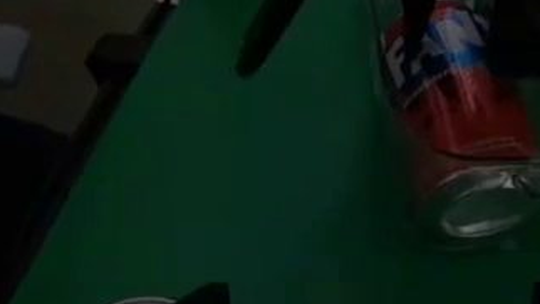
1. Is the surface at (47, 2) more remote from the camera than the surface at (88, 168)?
Yes.
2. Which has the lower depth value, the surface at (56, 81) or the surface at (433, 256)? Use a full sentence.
Comparing how far the surface at (56, 81) and the surface at (433, 256) are from the camera, the nearer is the surface at (433, 256).
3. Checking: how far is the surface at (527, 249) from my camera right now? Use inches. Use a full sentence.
The surface at (527, 249) appears at a camera distance of 11.2 inches.
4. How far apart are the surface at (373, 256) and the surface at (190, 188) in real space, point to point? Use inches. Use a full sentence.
The distance from the surface at (373, 256) to the surface at (190, 188) is 4.6 inches.
